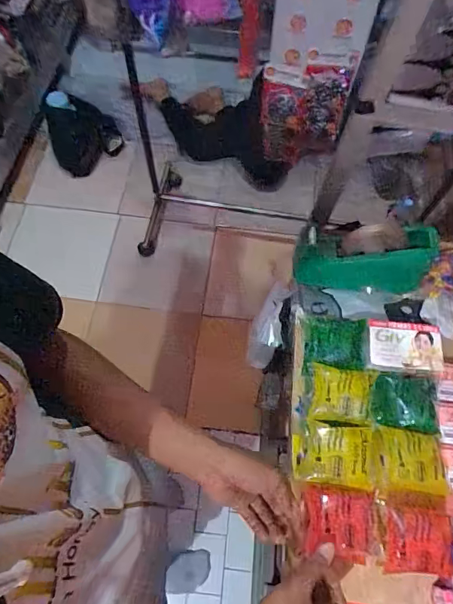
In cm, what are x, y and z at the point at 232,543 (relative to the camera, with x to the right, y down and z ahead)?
(1.6, 68.3, 119.5)

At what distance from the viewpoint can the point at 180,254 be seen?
5.654ft

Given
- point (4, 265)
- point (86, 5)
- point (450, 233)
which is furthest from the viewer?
point (86, 5)

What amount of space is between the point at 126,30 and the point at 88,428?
794mm

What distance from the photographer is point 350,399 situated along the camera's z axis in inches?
22.18

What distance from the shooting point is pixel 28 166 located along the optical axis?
5.591 ft

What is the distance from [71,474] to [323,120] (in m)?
0.998

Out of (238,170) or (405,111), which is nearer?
(405,111)

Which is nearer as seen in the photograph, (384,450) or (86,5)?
(384,450)

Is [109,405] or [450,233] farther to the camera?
[450,233]

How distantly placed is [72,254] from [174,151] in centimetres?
61.5

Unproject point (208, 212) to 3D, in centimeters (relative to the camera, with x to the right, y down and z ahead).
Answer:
(-6.8, -34.2, 162.1)

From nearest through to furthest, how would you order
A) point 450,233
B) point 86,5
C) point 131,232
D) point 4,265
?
point 4,265, point 450,233, point 86,5, point 131,232

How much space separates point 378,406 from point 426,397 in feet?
0.217

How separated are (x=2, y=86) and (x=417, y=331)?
5.791 ft

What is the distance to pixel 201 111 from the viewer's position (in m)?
1.781

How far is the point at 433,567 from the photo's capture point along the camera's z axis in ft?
1.585

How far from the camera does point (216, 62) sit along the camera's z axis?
6.347 feet

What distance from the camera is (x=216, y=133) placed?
1.762 meters

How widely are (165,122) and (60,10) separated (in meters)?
0.599

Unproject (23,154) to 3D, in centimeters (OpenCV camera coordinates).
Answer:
(-81.6, -59.5, 169.9)

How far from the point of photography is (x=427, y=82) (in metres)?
0.511

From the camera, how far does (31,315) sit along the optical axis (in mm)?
443
